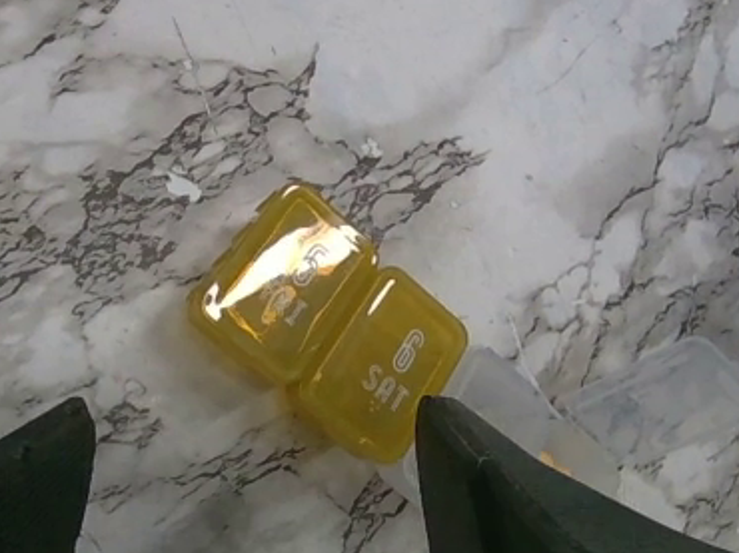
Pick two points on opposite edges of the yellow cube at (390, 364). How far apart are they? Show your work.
Actual span ≈ 4.1 cm
Edge pixels: (335, 438), (437, 302)
Span in pixels = √((437 - 335)² + (438 - 302)²) = 170 px
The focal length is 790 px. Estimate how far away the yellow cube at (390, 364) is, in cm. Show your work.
Distance = focal length · actual span / span in pixels = 790 · 4.1 / 170 = 19.1 cm
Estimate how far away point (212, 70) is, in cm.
19.9
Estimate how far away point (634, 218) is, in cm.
24.9
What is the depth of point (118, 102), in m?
0.188
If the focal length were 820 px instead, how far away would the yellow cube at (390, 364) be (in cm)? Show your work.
Distance = focal length · actual span / span in pixels = 820 · 4.1 / 170 = 19.8 cm
